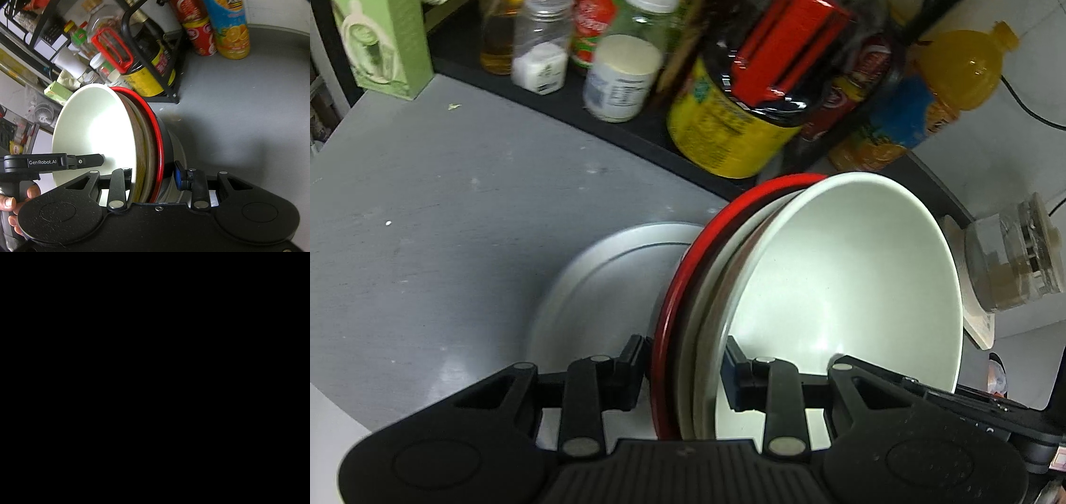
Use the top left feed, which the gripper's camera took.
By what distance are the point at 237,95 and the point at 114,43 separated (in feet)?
0.80

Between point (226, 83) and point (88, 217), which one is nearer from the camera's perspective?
point (88, 217)

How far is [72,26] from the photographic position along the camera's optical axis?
0.23 m

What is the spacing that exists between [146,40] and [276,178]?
12.34 inches

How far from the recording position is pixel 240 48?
0.23 m

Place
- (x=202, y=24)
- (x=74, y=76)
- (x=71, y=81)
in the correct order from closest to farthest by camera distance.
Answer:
(x=202, y=24)
(x=74, y=76)
(x=71, y=81)

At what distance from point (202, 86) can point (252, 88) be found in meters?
0.11

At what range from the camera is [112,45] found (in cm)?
21.2

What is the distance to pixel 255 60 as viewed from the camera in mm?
244

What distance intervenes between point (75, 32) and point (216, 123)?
372mm

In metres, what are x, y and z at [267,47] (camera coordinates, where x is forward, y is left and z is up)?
(0.236, -0.264, 0.197)

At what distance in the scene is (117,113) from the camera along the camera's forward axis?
170 millimetres

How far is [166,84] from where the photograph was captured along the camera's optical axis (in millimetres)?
252

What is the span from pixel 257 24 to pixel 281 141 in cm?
27.7

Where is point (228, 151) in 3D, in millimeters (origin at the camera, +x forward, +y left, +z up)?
(215, -114, -38)

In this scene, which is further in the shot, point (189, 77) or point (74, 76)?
point (74, 76)

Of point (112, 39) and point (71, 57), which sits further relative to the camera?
point (71, 57)

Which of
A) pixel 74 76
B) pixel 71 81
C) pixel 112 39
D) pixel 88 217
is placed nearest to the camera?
pixel 88 217

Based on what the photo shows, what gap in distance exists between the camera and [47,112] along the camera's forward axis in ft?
3.16

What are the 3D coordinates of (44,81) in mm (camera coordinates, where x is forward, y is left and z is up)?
(911, 993, 402)

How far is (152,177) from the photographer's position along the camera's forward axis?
0.343 feet

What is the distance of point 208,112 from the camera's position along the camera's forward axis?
259mm

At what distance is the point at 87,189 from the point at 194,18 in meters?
0.32
